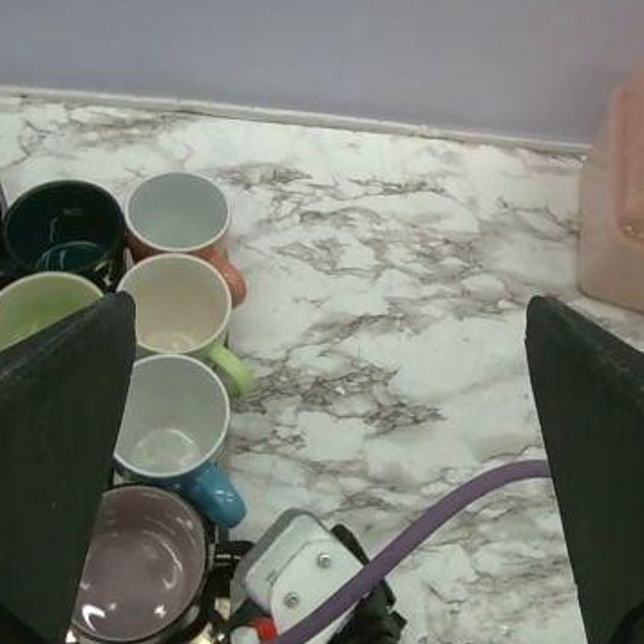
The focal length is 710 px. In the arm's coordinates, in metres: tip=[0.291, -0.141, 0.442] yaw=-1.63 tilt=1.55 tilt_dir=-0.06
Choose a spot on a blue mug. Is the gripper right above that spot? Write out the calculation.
Blue mug: pixel (172, 431)
Where the gripper would land: (223, 635)
Offset right in the image ≈ -0.051 m
Offset up in the image ≈ 0.114 m
Image right, in the arm's axes = (cos(yaw), sin(yaw)) = (cos(-1.63), sin(-1.63)) = (-0.059, -0.998)
Image up, in the arm's axes = (-sin(yaw), cos(yaw)) = (0.998, -0.059)
Move = offset right * image right + offset up * image up = -0.051 * (-0.059, -0.998) + 0.114 * (0.998, -0.059) = (0.117, 0.044) m
New position = tip + move = (0.291, -0.141) + (0.117, 0.044) = (0.408, -0.097) m
Length of the move = sqrt(0.117^2 + 0.044^2) = 0.125 m
Lined up (within 0.02 m)? 0.125 >= 0.02, so no
